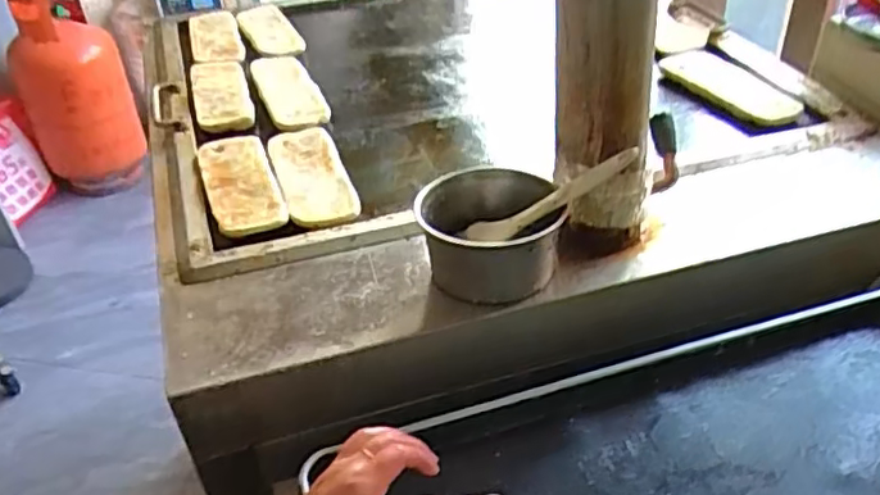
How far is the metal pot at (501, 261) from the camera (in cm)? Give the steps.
Opposite edges: (414, 216), (567, 216)
Physical size ≈ 14.4 cm
Size in pixels = 567 − 414 = 153 px
Focal length ≈ 770 px
Depth = focal length × physical size ÷ size in pixels = 770 × 14.4 ÷ 153 = 72.5 cm
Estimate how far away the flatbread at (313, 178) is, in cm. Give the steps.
Opposite edges: (297, 130), (331, 226)
Physical size ≈ 11.3 cm
Size in pixels = √((331 − 297)² + (226 − 130)²) = 102 px
Depth = focal length × physical size ÷ size in pixels = 770 × 11.3 ÷ 102 = 85.3 cm
